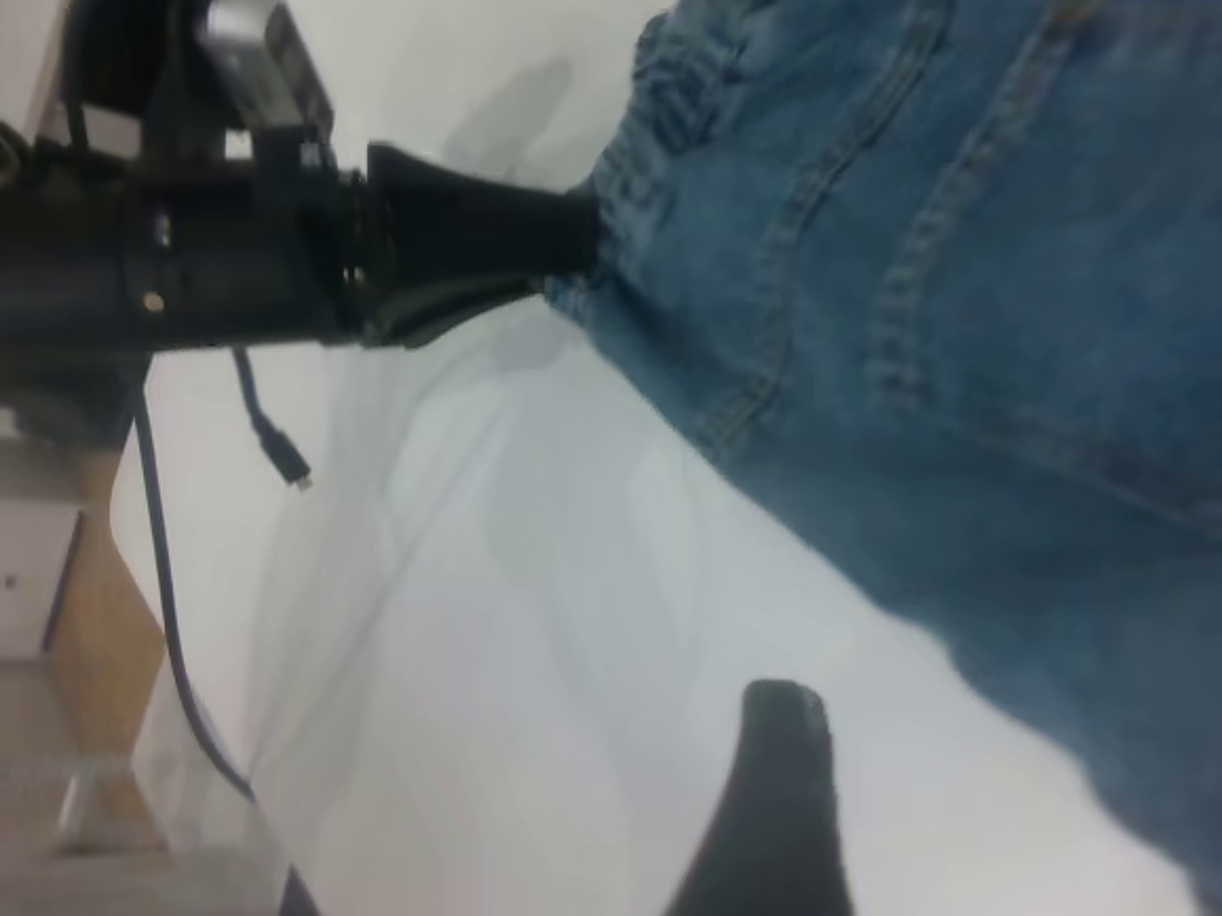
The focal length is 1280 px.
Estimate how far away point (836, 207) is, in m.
0.32
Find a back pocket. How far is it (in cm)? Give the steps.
Position in the image: (1113, 302)
Opposite edges: (1112, 3), (1112, 490)
Size in pixels = 490 - 3 = 487 px
Actual size ~ 10.9 cm
Distance = focal length * actual size / size in pixels = 1280 * 10.9 / 487 = 28.6 cm
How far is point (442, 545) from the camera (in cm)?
49.3
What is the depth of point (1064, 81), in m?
0.29
